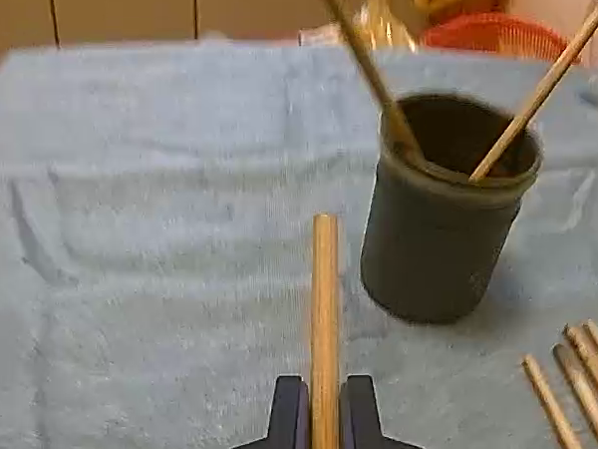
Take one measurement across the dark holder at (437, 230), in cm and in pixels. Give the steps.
Actual size ≈ 12.4 cm
Edge pixels: (388, 311), (479, 103)
Size in the image = √((479 − 388)² + (311 − 103)²) = 227 px
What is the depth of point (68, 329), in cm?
30.6
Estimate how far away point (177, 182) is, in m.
0.41
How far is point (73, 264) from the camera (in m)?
0.34
